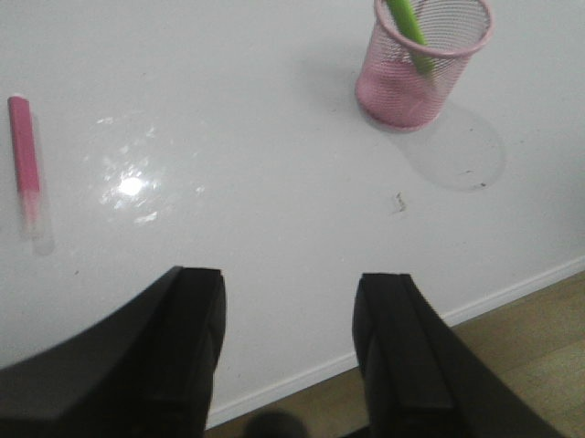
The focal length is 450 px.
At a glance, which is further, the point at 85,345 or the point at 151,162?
the point at 151,162

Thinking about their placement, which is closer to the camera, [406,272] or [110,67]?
[406,272]

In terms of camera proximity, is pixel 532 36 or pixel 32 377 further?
pixel 532 36

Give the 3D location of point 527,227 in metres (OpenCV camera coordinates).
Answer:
(0.191, 0.024, 0.368)

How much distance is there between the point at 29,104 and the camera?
0.39 meters

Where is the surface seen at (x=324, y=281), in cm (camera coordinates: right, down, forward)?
(2.3, 6.2, 33.5)

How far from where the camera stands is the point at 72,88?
0.40m

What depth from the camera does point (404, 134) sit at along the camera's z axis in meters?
0.40

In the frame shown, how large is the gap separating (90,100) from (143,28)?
0.311ft

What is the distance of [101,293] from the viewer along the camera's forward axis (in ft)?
1.05

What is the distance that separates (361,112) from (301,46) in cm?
9.4

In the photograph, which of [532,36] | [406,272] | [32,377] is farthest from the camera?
[532,36]

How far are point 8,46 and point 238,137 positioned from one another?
0.23m

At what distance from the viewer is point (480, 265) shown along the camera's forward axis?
1.150 ft

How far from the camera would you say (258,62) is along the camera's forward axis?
42.6cm

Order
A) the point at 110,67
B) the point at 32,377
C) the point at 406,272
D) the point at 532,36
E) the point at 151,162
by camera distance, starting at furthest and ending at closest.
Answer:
the point at 532,36, the point at 110,67, the point at 151,162, the point at 406,272, the point at 32,377

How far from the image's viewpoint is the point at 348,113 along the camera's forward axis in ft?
1.33

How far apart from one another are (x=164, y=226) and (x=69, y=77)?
173 millimetres

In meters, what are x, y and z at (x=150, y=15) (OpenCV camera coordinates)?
(-0.140, -0.180, 0.443)

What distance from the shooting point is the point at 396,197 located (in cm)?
37.2

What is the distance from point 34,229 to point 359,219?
0.808ft

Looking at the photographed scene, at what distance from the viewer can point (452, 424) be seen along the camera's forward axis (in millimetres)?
73

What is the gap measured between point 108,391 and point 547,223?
38.5 cm
